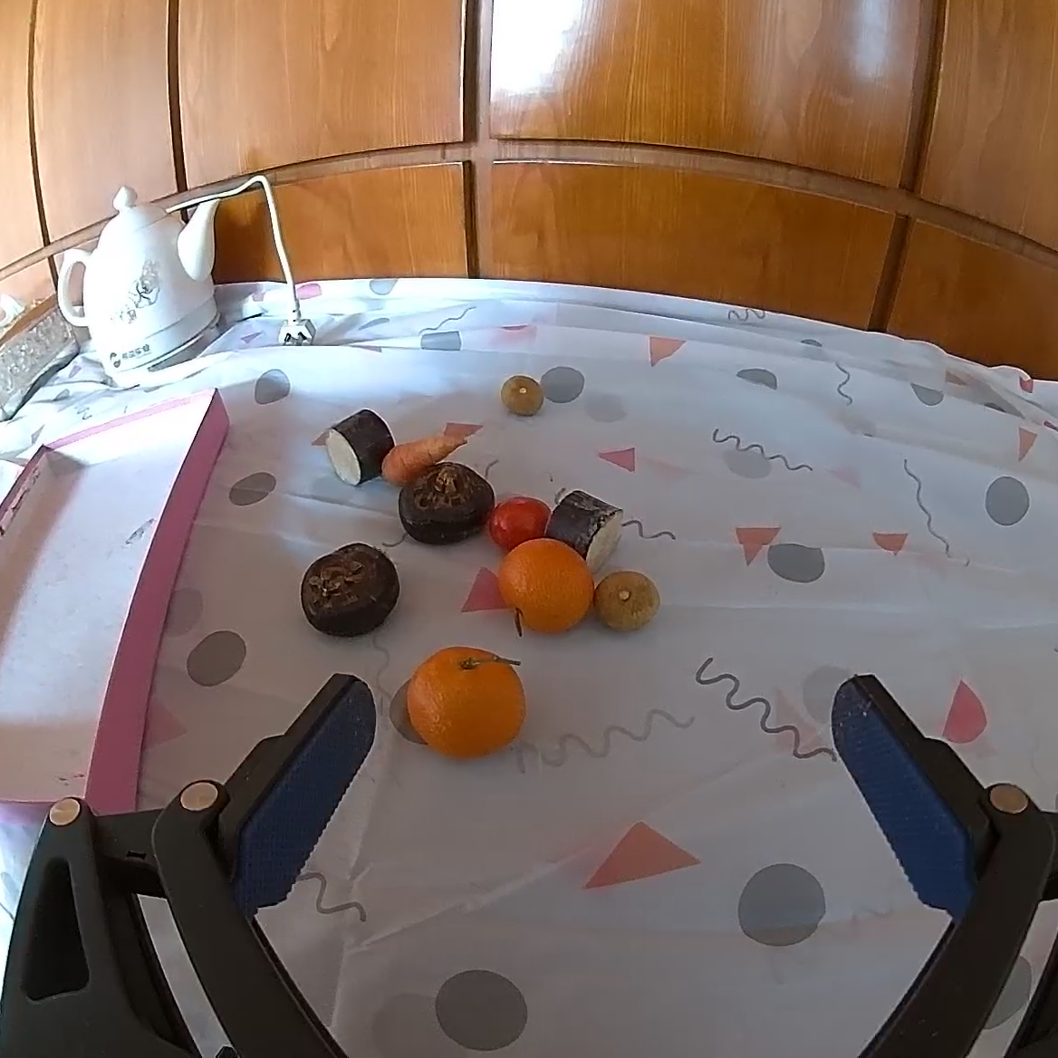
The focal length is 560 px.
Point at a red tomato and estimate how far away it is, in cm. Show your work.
Position in the image: (521, 520)
Edge pixels: (488, 533), (549, 507)
Apparent size = √((549 - 488)² + (533 - 507)²) = 66 px
True size ≈ 2.9 cm
Distance from the camera = focal length × true size / apparent size = 560 × 2.9 / 66 = 24.6 cm
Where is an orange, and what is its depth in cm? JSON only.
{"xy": [466, 696], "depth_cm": 16.2}
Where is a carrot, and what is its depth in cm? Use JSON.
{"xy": [410, 458], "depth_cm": 26.5}
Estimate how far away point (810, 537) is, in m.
0.27
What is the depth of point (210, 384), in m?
0.33
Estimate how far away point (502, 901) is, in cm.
13.4
